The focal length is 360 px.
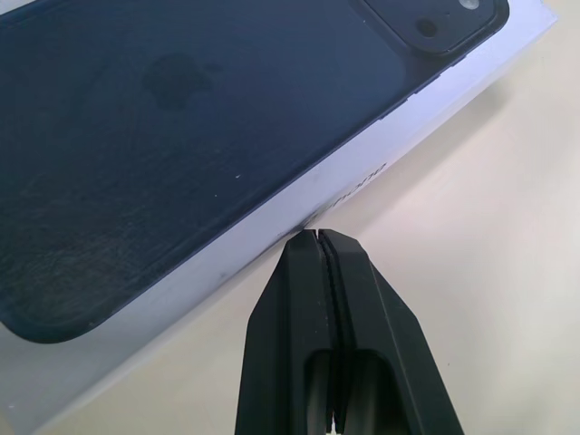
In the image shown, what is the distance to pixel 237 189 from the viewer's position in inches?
3.43

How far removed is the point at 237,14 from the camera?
0.323ft

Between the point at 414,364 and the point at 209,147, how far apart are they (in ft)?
0.214

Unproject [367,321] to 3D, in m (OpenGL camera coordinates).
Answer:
(0.015, -0.018, -0.063)

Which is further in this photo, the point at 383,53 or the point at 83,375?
the point at 383,53

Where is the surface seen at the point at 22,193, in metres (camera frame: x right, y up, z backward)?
(-0.058, 0.005, -0.078)

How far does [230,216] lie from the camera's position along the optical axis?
0.279 ft

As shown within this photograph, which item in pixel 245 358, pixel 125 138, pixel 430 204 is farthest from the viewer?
pixel 430 204

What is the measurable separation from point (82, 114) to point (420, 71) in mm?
91

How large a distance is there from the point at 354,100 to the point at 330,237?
0.136 ft

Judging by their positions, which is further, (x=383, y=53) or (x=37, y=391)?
(x=383, y=53)

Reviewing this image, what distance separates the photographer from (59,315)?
7.5cm

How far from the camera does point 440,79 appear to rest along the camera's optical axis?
0.103 meters

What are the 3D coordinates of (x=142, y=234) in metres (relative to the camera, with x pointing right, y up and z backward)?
(-0.032, -0.004, -0.081)

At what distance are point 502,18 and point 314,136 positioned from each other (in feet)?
0.259

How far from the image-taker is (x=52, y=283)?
7.6 centimetres

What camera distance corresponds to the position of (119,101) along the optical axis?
0.285 feet

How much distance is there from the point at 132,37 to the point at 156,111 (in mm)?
22

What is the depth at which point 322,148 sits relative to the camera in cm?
9.3

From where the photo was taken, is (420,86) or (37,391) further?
(420,86)

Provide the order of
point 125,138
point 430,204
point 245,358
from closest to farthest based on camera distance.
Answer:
1. point 245,358
2. point 125,138
3. point 430,204

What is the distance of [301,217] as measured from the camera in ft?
0.285
